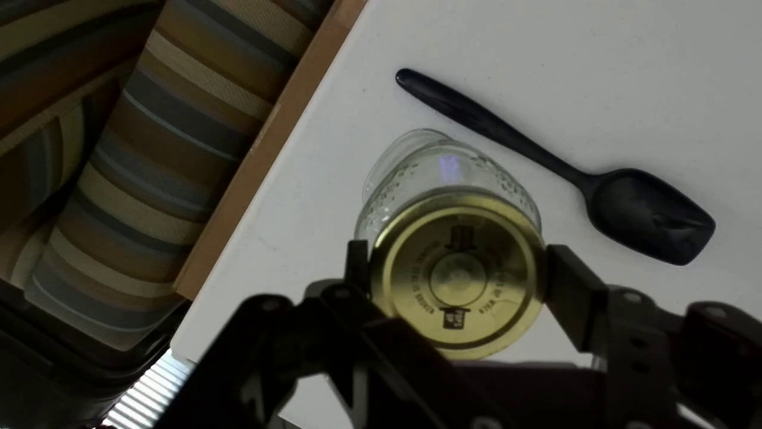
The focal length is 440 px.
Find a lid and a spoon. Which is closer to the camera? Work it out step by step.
Lid: at (459, 249), depth ≈ 15.3 cm
Spoon: at (646, 216), depth ≈ 31.6 cm
Depths: 15.3 < 31.6
Closer: lid
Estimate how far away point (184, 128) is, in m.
0.365
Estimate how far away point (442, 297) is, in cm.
15.5
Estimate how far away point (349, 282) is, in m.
0.126
